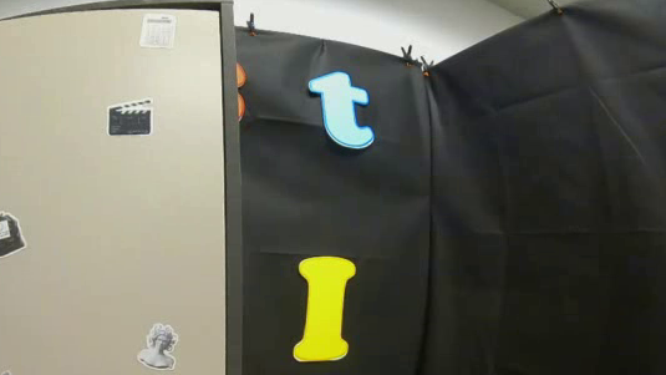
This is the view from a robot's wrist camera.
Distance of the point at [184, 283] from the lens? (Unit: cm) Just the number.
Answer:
29.0
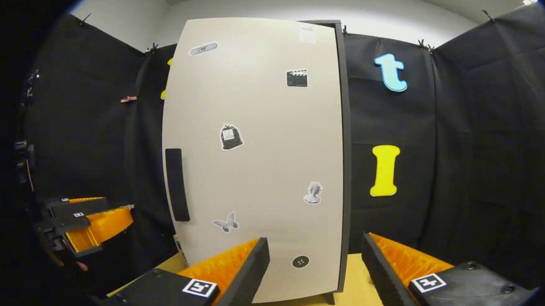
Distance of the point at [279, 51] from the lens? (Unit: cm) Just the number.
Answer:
29.7
